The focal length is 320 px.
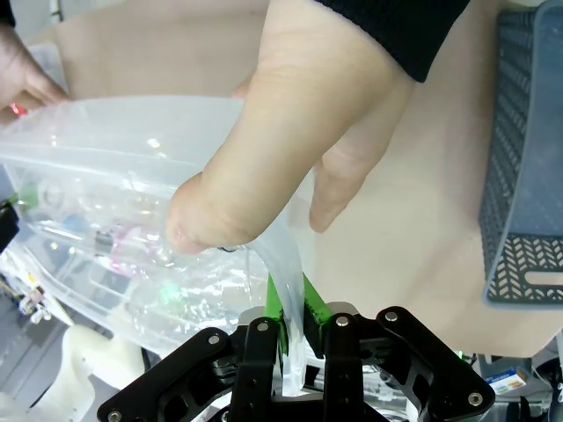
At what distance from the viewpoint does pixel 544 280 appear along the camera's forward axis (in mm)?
289

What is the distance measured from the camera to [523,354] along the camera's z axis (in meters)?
0.49

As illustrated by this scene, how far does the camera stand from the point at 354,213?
0.42m

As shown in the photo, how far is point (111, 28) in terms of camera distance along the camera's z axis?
1.158 feet

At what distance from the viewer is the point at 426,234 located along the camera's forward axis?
40.8 cm

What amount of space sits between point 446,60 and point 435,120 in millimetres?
69

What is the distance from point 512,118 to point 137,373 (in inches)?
35.42

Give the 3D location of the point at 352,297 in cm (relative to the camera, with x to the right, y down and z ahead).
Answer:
(12.1, 13.7, 53.1)

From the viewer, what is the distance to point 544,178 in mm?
295

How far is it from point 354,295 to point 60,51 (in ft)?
2.17

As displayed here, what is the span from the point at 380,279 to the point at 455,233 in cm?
14.5

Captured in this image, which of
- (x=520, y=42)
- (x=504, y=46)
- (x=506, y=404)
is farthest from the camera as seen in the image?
(x=506, y=404)

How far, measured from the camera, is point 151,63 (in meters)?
0.37

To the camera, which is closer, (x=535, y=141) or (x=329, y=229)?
(x=535, y=141)

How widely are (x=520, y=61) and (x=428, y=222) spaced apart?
252 mm

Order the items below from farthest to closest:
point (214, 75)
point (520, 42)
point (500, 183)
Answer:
point (214, 75), point (500, 183), point (520, 42)

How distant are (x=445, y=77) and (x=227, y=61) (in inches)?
9.71

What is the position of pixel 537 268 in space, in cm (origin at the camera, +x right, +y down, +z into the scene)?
(31.7, 6.3, 30.4)

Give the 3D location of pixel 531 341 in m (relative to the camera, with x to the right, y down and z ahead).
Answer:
(0.500, 0.248, 0.465)

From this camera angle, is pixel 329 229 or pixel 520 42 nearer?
pixel 520 42

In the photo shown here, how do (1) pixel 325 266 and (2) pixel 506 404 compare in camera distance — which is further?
(2) pixel 506 404

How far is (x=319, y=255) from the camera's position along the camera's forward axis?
49.1cm

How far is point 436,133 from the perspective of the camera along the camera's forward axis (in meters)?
0.32
